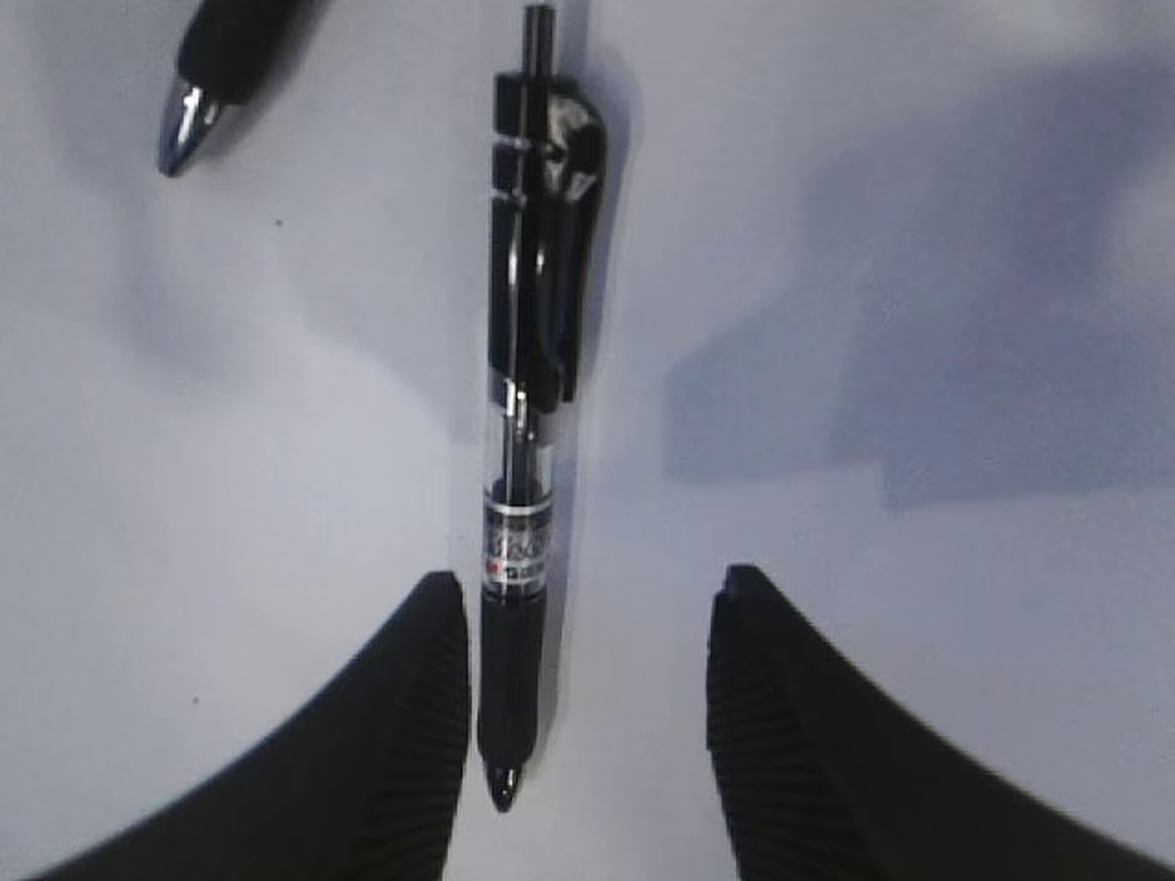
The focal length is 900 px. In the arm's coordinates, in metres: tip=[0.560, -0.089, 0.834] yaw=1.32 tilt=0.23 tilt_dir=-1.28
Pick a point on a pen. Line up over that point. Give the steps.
Pen: pixel (226, 55)
Where the gripper would land: (621, 450)
Gap right in the picture ~ -0.056 m
Gap up in the picture ~ 0.060 m
Picture right, in the arm's axes = (cos(yaw), sin(yaw)) = (cos(1.32), sin(1.32)) = (0.248, 0.969)
Picture up, in the arm's axes = (-sin(yaw), cos(yaw)) = (-0.969, 0.248)
Move = gap right * picture right + gap up * picture up = -0.056 * (0.248, 0.969) + 0.060 * (-0.969, 0.248) = (-0.072, -0.039) m
Goal = tip + move = (0.560, -0.089) + (-0.072, -0.039) = (0.488, -0.128) m
Length of the move = sqrt((-0.072)**2 + (-0.039)**2) = 0.082 m
Lined up already (within 0.02 m)? 0.082 >= 0.02, so no
